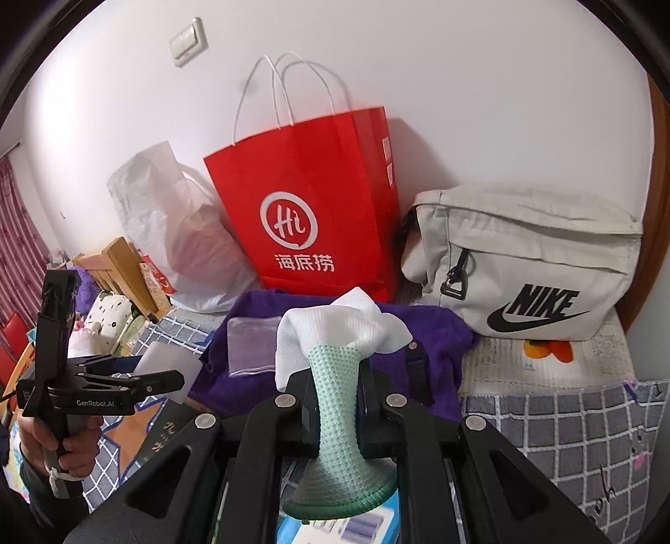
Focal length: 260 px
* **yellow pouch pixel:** not visible
* **red paper bag in frame:** yes
* **viewer distance to the purple cloth seen at x=435, y=334 (centimeters):** 29.6
